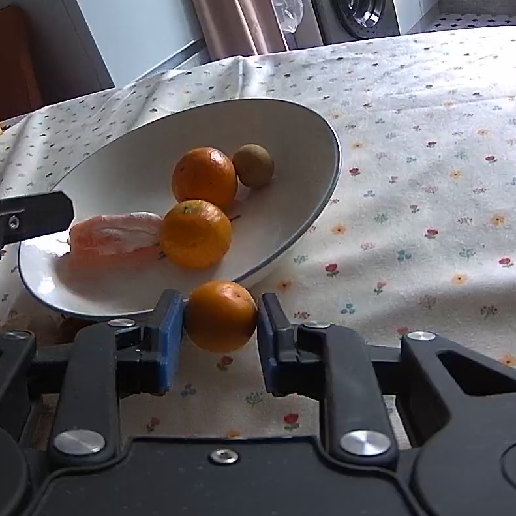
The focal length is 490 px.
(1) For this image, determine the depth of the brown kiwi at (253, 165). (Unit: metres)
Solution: Approximately 0.30 m
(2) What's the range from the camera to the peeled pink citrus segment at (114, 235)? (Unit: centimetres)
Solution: Approximately 29 cm
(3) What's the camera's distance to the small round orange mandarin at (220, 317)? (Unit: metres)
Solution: Approximately 0.13 m
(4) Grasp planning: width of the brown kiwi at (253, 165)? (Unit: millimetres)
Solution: Approximately 25 mm
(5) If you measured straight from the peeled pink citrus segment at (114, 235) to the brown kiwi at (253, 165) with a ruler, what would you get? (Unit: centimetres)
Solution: Approximately 10 cm
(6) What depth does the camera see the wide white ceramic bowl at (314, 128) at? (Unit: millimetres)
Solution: Approximately 297 mm
